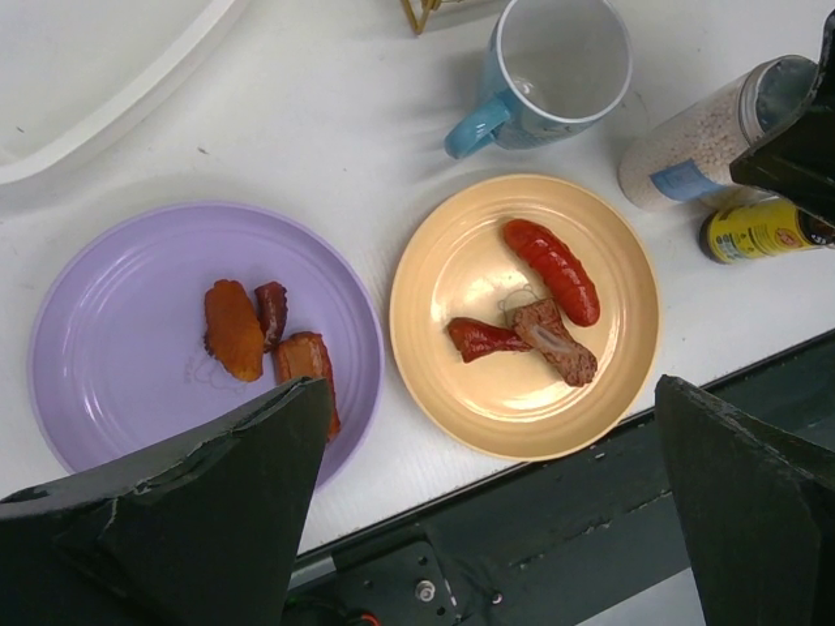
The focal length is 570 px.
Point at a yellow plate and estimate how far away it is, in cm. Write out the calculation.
Position in the image: (497, 401)
Opposite edges: (525, 175), (525, 459)
Size in pixels = 459 − 175 = 284 px
Actual size ≈ 19.9 cm
Depth = focal length × actual size / size in pixels = 570 × 19.9 / 284 = 39.9 cm
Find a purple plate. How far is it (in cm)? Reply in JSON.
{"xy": [128, 384], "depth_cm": 34.5}
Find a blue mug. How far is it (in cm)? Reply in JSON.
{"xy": [559, 59], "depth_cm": 37.4}
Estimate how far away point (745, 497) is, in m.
0.095
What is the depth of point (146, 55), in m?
0.348
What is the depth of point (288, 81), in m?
0.375
